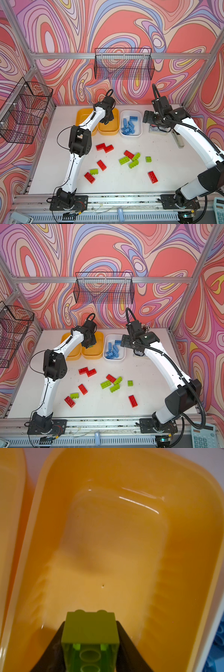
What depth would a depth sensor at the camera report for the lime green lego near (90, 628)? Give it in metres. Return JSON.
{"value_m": 0.072}
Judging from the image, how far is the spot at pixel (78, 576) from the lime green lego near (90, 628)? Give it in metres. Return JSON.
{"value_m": 0.089}
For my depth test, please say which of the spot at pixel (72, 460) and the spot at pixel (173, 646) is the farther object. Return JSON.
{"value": "spot at pixel (173, 646)"}
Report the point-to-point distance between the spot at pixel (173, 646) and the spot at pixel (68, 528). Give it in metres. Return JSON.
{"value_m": 0.165}
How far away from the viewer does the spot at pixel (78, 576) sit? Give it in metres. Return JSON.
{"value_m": 0.154}
